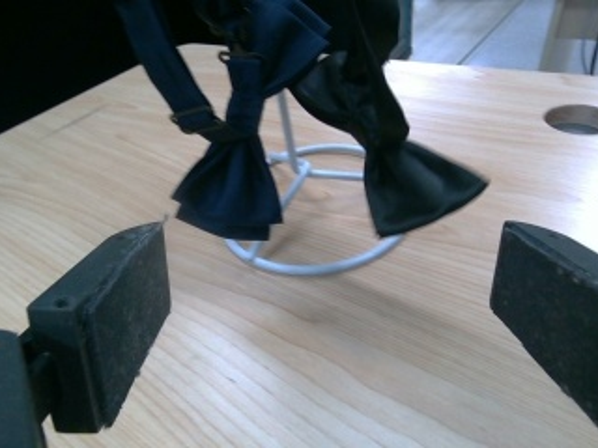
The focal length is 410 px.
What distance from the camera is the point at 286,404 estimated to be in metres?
0.180

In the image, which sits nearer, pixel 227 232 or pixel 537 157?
pixel 227 232

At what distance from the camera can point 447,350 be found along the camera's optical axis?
18.8 cm

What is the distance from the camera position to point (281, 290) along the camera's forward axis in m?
0.230

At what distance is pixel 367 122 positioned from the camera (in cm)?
15.9

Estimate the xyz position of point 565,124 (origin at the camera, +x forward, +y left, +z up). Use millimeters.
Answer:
(316, -208, 78)

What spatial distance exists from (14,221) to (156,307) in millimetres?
310

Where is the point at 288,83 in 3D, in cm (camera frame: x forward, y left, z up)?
(17.6, 0.4, 6.1)

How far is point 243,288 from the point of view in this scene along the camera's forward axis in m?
0.235

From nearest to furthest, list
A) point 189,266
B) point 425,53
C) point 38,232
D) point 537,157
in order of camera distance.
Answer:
point 189,266 < point 537,157 < point 38,232 < point 425,53

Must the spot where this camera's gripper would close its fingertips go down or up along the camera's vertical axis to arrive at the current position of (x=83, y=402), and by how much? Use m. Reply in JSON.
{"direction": "down", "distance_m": 0.022}

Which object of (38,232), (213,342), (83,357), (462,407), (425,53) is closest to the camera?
(83,357)

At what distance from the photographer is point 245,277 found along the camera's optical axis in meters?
0.241

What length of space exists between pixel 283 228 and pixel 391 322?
0.321ft

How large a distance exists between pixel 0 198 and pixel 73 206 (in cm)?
8.5

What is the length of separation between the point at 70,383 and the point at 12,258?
0.283 meters

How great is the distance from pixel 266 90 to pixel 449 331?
0.141m

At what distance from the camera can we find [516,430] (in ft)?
0.523

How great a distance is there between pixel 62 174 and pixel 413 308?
0.333 metres

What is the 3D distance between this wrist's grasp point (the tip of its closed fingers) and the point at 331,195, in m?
0.178

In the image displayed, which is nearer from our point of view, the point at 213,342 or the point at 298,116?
the point at 213,342

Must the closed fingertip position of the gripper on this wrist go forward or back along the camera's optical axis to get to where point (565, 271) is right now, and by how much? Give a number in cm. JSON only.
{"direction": "back", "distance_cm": 4.0}

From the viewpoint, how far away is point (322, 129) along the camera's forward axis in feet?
1.178

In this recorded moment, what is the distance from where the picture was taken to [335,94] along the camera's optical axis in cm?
17.4

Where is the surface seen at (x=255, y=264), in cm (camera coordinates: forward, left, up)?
(24.3, 2.6, -2.4)

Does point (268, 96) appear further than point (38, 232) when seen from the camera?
No

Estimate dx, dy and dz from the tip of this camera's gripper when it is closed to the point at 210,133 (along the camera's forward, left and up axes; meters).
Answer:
(0.064, 0.047, 0.046)
